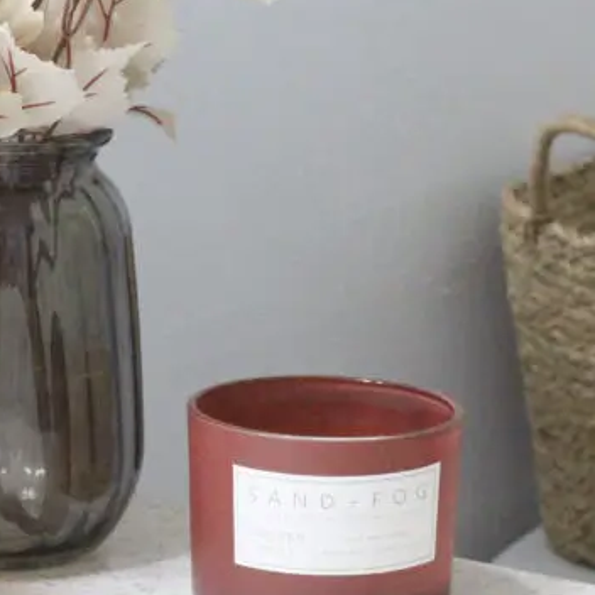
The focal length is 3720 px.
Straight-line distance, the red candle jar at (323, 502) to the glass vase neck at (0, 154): 0.19 meters.
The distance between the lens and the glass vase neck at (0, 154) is 1.49 meters.
